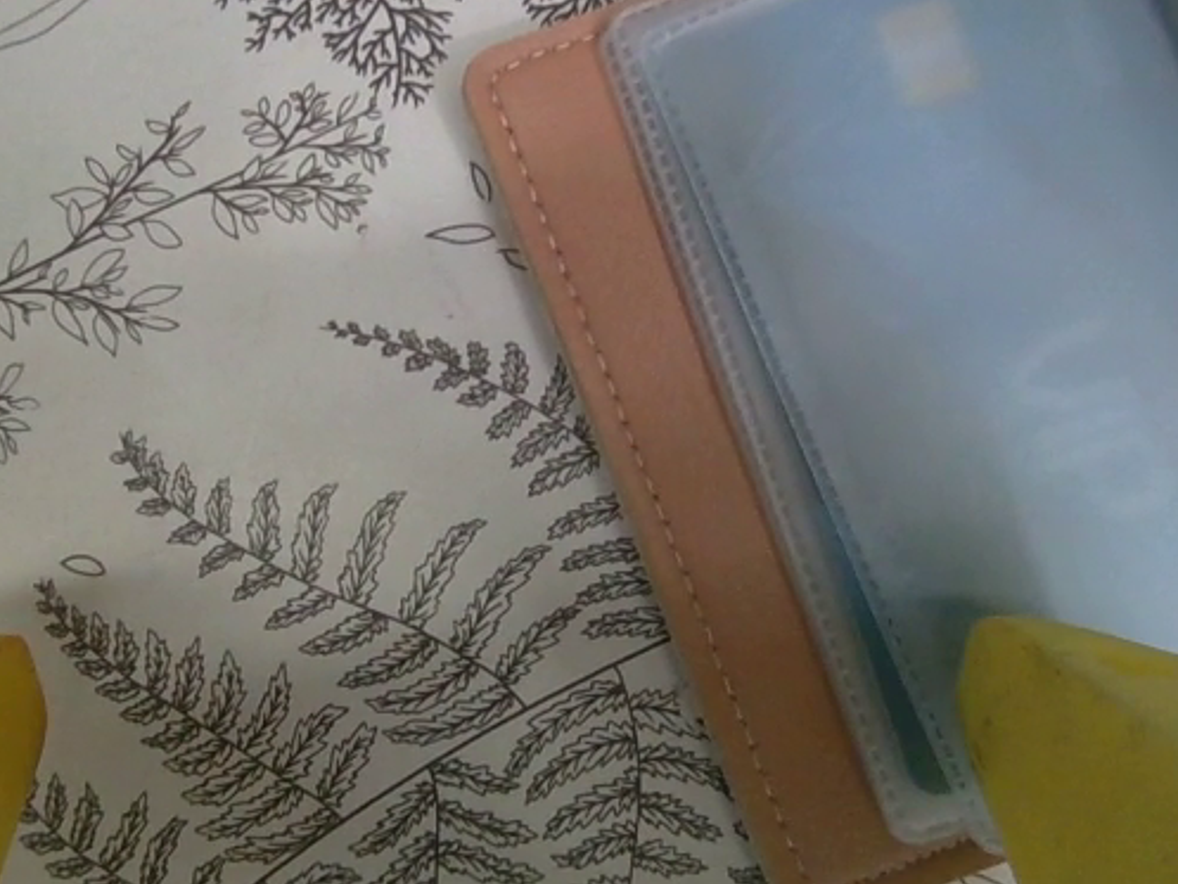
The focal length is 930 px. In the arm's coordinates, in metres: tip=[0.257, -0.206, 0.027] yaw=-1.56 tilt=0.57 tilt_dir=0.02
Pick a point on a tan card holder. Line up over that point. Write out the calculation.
Tan card holder: pixel (543, 98)
Where the gripper would land: (497, 645)
Error right in the image ≈ 0.007 m
Error up in the image ≈ 0.064 m
Image right, in the arm's axes = (cos(yaw), sin(yaw)) = (cos(-1.56), sin(-1.56)) = (0.011, -1.000)
Image up, in the arm's axes = (-sin(yaw), cos(yaw)) = (1.000, 0.011)
Move = error right × image right + error up × image up = 0.007 × (0.011, -1.000) + 0.064 × (1.000, 0.011) = (0.064, -0.006) m
Target = tip + move = (0.257, -0.206) + (0.064, -0.006) = (0.321, -0.212) m
Distance to move = √(0.064² + (-0.006)²) = 0.064 m
Lined up already (within 0.02 m)? 0.064 ≥ 0.02, so no
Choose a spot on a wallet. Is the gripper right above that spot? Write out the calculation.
Wallet: pixel (868, 197)
Where the gripper would land: (497, 645)
Error right in the image ≈ 0.045 m
Error up in the image ≈ 0.051 m
Image right, in the arm's axes = (cos(yaw), sin(yaw)) = (cos(-1.56), sin(-1.56)) = (0.011, -1.000)
Image up, in the arm's axes = (-sin(yaw), cos(yaw)) = (1.000, 0.011)
Move = error right × image right + error up × image up = 0.045 × (0.011, -1.000) + 0.051 × (1.000, 0.011) = (0.051, -0.044) m
Target = tip + move = (0.257, -0.206) + (0.051, -0.044) = (0.308, -0.250) m
Distance to move = √(0.051² + (-0.044)²) = 0.067 m
Lined up (within 0.02 m)? 0.067 ≥ 0.02, so no
